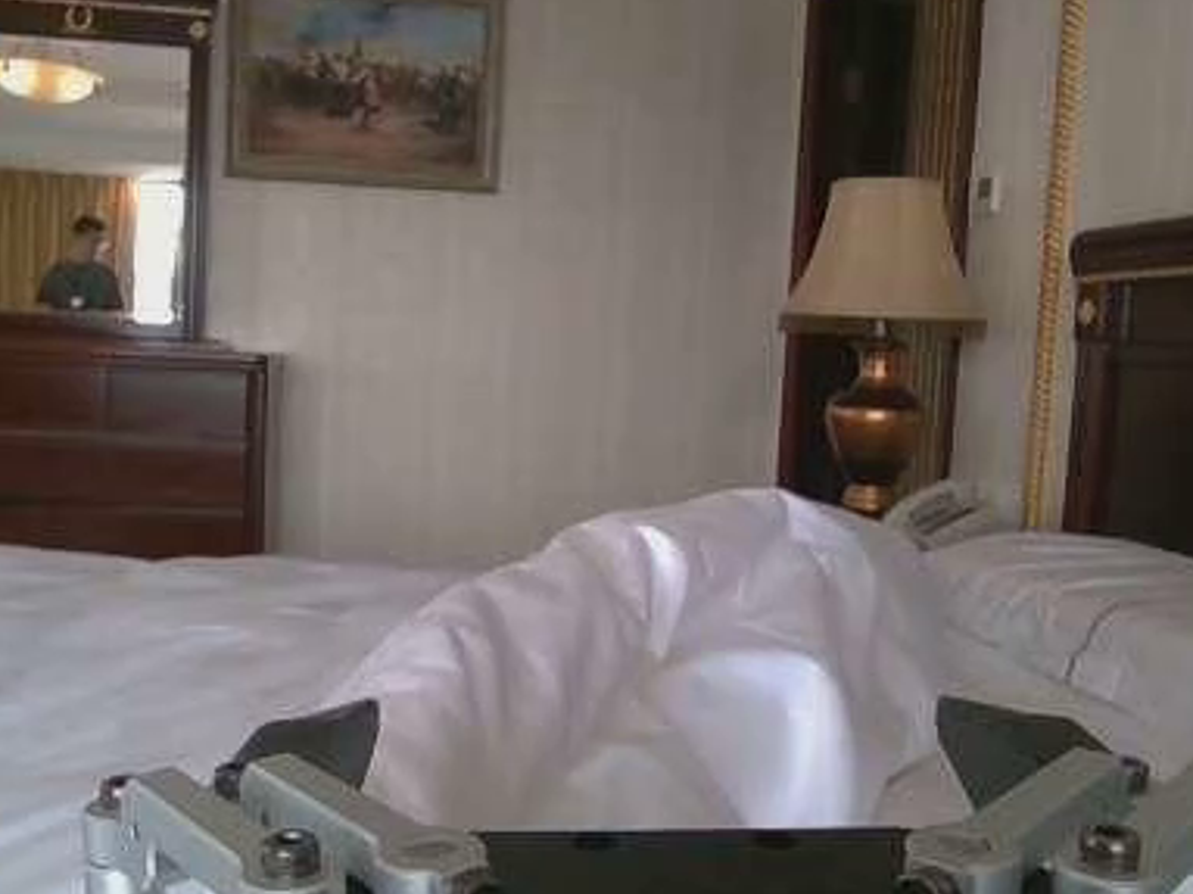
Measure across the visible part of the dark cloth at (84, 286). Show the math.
Real size ≈ 21.5 cm
Edges: (42, 286), (119, 286)
Size in the image = 119 − 42 = 77 px
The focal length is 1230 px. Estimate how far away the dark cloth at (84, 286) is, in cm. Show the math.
Distance = focal length × real size / size in the image = 1230 × 21.5 / 77 = 343.4 cm
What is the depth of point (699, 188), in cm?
383.0
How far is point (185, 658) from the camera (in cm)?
119.3
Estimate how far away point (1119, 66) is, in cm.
217.6
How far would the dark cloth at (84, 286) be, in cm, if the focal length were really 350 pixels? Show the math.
Distance = focal length × real size / size in the image = 350 × 21.5 / 77 = 97.7 cm
